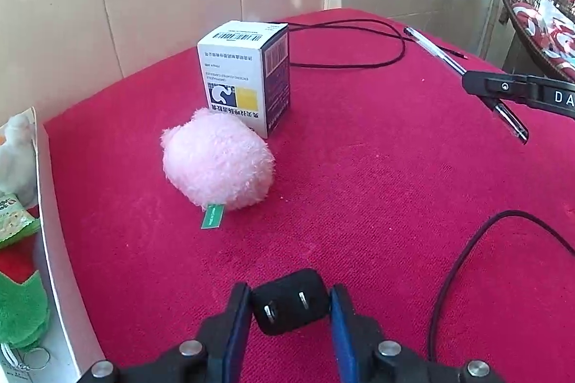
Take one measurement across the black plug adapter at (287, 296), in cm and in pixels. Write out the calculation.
True size ≈ 2.2 cm
Endpoints: (280, 277), (300, 327)
Size in the image = √((300 - 280)² + (327 - 277)²) = 54 px
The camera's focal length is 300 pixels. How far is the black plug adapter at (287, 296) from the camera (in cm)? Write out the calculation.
Distance = focal length · true size / size in the image = 300 · 2.2 / 54 = 12.2 cm
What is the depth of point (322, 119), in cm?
25.1
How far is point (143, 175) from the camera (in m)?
0.21
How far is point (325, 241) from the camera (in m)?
0.18
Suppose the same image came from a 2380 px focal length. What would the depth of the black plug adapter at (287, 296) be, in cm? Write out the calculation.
Distance = focal length · true size / size in the image = 2380 · 2.2 / 54 = 97.0 cm
